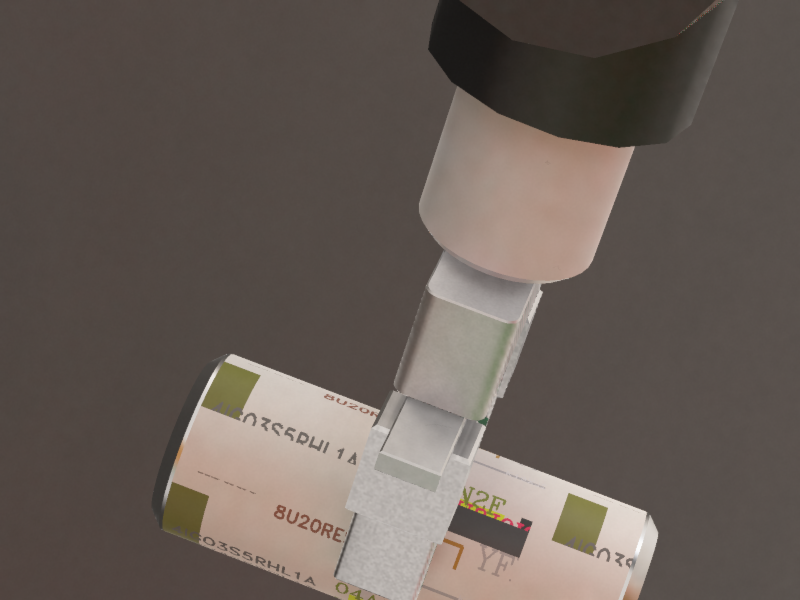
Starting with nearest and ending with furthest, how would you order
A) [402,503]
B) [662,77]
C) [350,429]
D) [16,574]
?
[662,77] → [402,503] → [350,429] → [16,574]

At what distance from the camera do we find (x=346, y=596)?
0.685 m

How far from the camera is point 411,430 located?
618 mm

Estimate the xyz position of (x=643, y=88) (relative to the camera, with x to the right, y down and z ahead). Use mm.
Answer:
(58, -50, 588)

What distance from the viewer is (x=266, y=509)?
26.50 inches

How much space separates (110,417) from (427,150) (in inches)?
6.58

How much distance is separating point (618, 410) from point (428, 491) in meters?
0.437

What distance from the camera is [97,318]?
2.513ft

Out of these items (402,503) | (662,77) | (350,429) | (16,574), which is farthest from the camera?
(16,574)

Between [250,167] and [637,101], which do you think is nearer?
[637,101]

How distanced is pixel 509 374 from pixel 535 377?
11.65 inches

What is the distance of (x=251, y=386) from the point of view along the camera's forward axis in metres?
0.683

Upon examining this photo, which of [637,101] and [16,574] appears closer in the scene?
[637,101]

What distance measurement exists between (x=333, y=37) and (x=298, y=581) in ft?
0.686

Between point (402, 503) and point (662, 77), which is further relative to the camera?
point (402, 503)

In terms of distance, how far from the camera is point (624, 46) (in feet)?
1.822

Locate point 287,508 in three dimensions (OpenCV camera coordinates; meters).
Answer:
(-0.030, 0.056, 0.672)

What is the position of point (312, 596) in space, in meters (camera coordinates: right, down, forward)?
(-0.032, 0.109, 0.911)

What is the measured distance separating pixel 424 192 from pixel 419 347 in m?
0.043

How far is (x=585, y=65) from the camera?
582mm

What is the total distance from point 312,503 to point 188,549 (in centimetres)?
17.9

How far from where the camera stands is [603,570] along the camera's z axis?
0.667 m

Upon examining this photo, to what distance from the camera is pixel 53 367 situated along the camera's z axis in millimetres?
756
